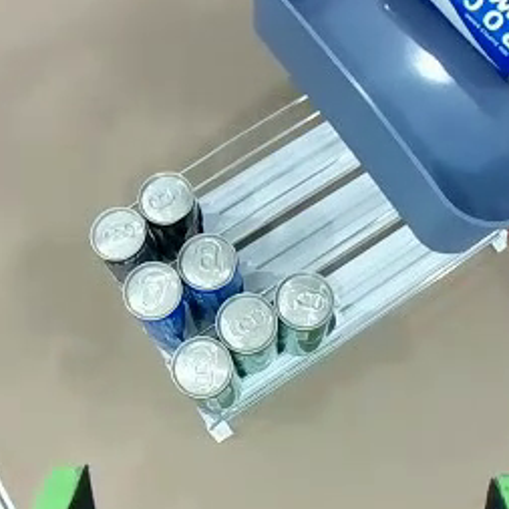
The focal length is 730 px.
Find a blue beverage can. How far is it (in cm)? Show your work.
Pixel: (208, 258)
Edges: (199, 236), (220, 305)
Size in the image = √((220 - 199)² + (305 - 236)²) = 72 px
Actual size ≈ 6.4 cm
Depth = focal length × actual size / size in the image = 730 × 6.4 / 72 = 64.9 cm
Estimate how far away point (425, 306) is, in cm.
75.2
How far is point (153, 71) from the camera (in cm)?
83.2
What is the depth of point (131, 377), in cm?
73.8
